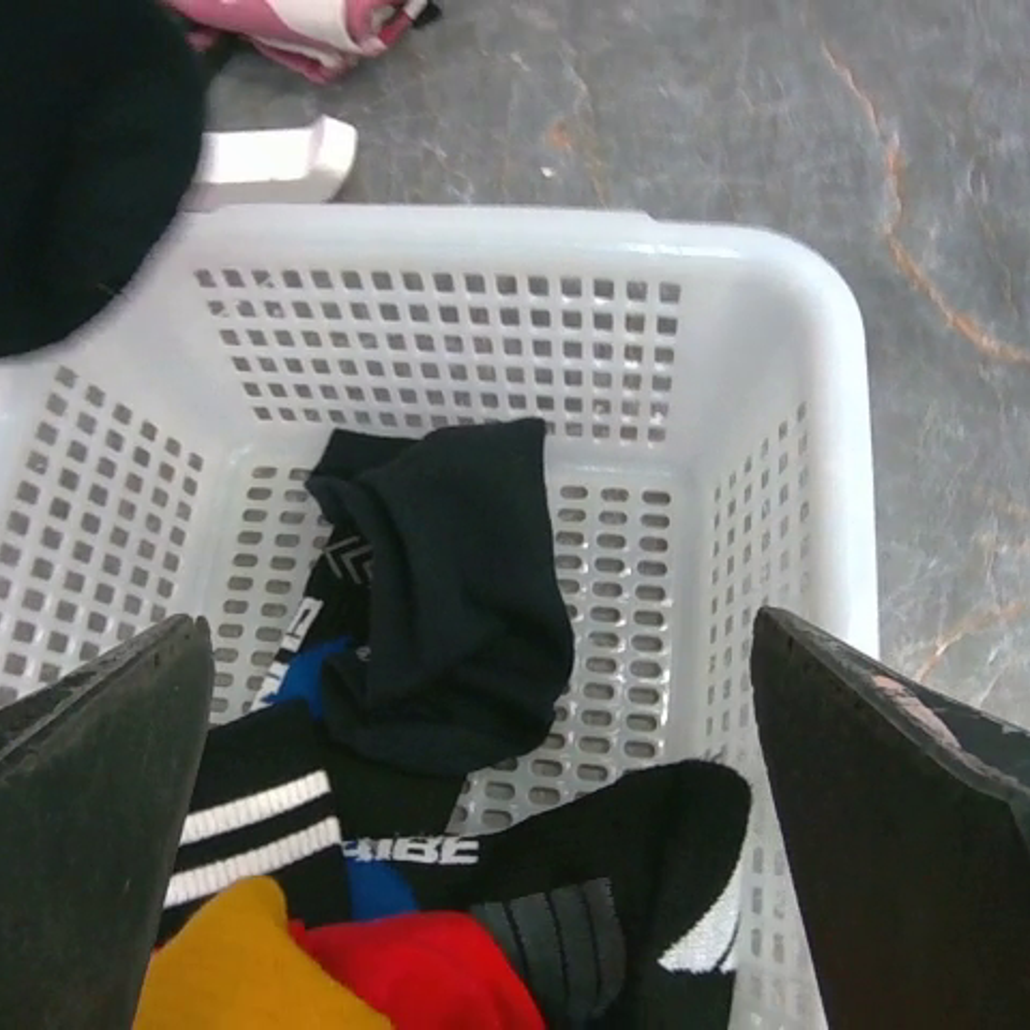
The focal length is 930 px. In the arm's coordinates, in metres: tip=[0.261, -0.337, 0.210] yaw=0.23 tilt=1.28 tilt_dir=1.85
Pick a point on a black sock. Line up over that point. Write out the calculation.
Black sock: at (619, 863)
Where the gripper would land: (571, 778)
Gap right in the picture ≈ 0.016 m
Gap up in the picture ≈ -0.031 m
Picture right, in the arm's axes = (cos(yaw), sin(yaw)) = (cos(0.23), sin(0.23)) = (0.974, 0.228)
Picture up, in the arm's axes = (-sin(yaw), cos(yaw)) = (-0.228, 0.974)
Move = gap right × picture right + gap up × picture up = 0.016 × (0.974, 0.228) + (-0.031) × (-0.228, 0.974) = (0.023, -0.027) m
New position = tip + move = (0.261, -0.337) + (0.023, -0.027) = (0.284, -0.364) m
Length of the move = √(0.023² + (-0.027)²) = 0.035 m
Lined up to begin with (within 0.02 m)? 0.035 ≥ 0.02, so no
